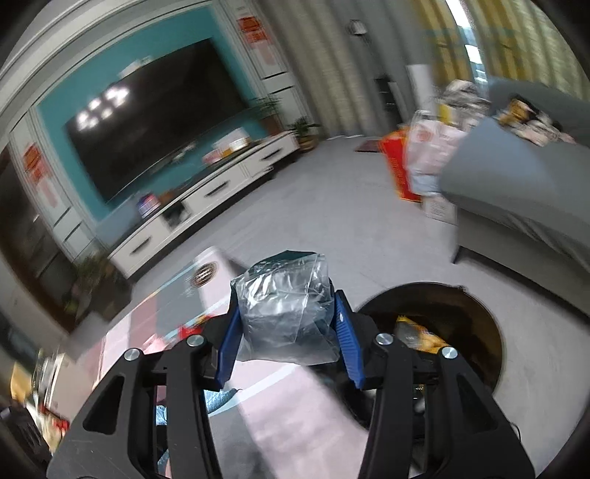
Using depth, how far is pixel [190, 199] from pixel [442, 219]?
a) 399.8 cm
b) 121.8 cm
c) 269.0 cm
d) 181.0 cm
d
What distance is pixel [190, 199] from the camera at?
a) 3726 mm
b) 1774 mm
b
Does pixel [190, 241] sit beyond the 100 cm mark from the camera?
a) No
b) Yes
b
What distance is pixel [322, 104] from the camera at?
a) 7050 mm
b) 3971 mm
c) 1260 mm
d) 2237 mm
d
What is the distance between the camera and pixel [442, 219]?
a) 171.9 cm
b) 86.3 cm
b
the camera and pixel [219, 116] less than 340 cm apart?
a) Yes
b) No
a
